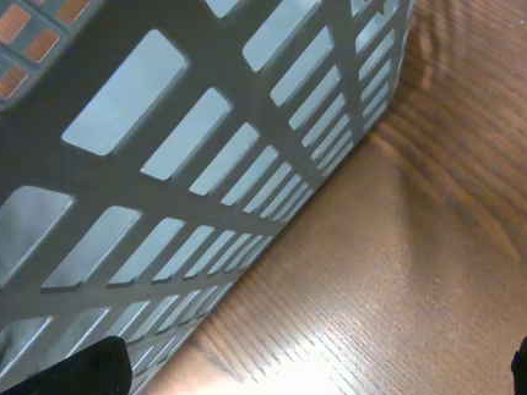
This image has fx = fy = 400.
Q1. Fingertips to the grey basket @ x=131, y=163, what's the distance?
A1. 6.1 centimetres

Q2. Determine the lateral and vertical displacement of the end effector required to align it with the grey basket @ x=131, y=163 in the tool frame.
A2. 3.9 centimetres to the left, 4.6 centimetres up

